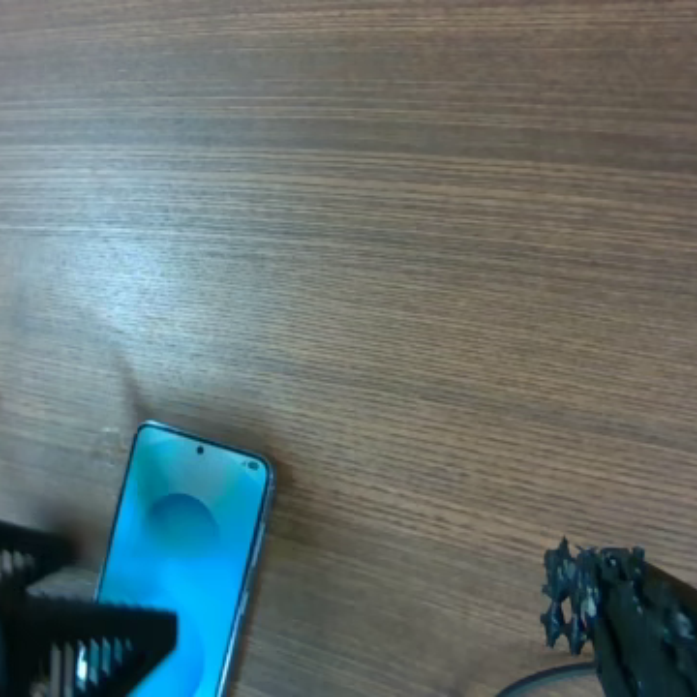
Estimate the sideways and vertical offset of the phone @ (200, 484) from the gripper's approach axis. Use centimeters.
The gripper should go 4 cm to the left and 10 cm down.
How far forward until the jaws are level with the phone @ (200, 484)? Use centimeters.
15 cm ahead.
